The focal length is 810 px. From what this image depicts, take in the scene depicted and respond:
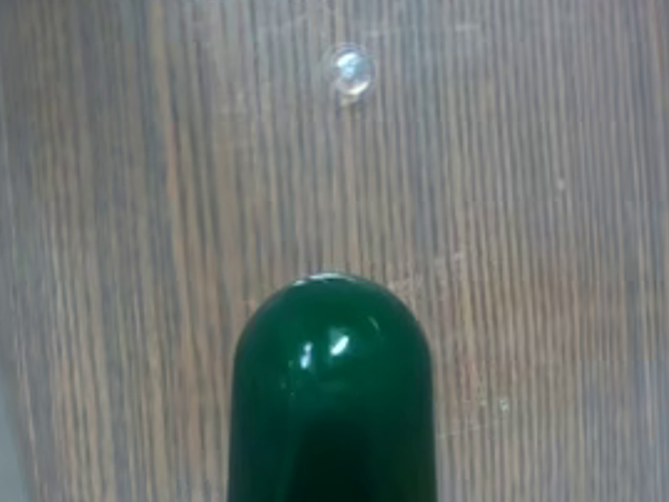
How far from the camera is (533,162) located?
7.11 inches

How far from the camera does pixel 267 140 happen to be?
172 mm

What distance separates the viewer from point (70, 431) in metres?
0.166

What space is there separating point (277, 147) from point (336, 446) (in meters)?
0.115

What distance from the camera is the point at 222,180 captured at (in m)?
0.171

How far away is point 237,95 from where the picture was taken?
172 millimetres

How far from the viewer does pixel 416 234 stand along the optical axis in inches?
6.95

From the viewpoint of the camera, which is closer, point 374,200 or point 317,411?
point 317,411

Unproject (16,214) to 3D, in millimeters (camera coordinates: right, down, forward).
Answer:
(-65, -7, 165)

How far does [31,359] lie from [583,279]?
121 millimetres

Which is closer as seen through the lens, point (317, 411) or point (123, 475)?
point (317, 411)

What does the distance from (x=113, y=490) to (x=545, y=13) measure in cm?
13.9

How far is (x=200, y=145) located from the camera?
0.559 ft

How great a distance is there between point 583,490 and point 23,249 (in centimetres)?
13.4

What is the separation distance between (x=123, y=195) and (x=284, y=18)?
5.0 centimetres

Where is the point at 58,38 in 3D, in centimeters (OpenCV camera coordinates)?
(-5.6, -4.3, 16.7)

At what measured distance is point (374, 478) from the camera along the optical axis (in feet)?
0.215

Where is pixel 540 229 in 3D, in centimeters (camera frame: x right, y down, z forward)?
(4.6, -0.4, 18.1)

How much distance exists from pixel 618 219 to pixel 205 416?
3.99 inches

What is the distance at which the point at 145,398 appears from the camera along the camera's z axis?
0.552 ft
